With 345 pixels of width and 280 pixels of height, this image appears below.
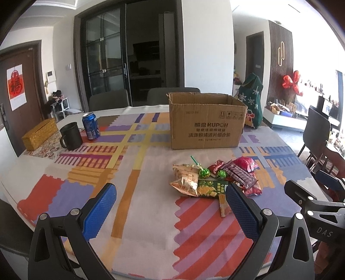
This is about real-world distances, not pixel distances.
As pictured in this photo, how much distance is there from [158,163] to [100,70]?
186.6 cm

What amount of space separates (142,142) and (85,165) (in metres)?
0.219

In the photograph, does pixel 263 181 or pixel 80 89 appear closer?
pixel 263 181

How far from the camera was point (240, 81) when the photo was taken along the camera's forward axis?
310.8cm

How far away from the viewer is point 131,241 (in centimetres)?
18.9

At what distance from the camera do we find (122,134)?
53.0cm

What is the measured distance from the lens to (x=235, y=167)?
12.16 inches

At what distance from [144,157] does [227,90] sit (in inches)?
58.61

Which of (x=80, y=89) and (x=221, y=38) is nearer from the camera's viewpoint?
(x=221, y=38)

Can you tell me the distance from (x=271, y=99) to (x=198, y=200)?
112.30 inches

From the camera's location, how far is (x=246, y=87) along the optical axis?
1.599 feet

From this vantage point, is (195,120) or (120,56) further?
(120,56)

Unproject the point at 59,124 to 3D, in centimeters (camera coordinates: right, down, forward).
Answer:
(-86.3, -17.1, 74.7)

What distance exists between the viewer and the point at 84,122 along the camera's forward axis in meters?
0.450

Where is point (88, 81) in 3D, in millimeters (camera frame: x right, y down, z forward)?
(-1241, -977, 1540)

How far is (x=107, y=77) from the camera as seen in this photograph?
1.545 meters

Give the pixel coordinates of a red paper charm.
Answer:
(16, 86)

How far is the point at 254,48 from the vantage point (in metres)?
2.208
